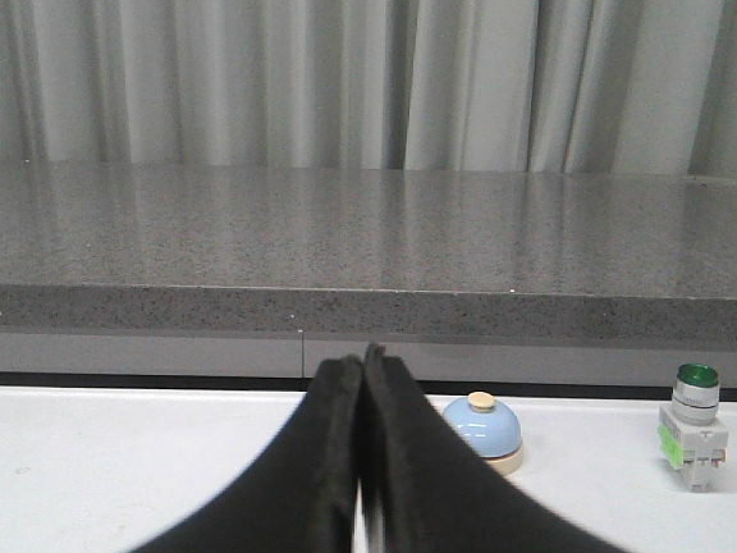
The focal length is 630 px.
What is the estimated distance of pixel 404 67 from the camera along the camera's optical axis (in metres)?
1.079

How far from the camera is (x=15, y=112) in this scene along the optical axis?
1145 mm

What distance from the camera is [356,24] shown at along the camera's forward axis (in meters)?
1.054

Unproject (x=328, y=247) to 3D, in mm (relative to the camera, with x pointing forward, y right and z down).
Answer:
(639, -41, -29)

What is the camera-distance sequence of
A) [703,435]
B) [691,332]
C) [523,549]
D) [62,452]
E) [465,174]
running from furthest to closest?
1. [465,174]
2. [691,332]
3. [62,452]
4. [703,435]
5. [523,549]

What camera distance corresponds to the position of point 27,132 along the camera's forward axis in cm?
116.3

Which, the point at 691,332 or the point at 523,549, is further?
the point at 691,332

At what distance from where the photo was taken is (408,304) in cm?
52.4

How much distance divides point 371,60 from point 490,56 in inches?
7.83

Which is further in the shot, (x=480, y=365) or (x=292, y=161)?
(x=292, y=161)

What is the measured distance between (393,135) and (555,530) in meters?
1.083

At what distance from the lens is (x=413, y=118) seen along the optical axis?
1.083 meters

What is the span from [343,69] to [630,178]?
1.715ft

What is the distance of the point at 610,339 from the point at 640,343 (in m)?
0.025

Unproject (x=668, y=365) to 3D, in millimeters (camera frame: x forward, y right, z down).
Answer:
(542, 254, 75)

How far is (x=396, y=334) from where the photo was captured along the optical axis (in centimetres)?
53.5

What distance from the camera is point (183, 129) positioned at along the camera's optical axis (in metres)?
1.152

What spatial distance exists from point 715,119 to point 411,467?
1.274 metres

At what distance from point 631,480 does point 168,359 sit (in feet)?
1.233

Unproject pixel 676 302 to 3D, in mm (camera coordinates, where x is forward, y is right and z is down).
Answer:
(516, 249, 21)

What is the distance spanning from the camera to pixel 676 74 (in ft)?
3.544

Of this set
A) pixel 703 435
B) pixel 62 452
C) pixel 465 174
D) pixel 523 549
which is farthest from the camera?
pixel 465 174

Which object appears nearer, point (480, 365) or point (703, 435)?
point (703, 435)
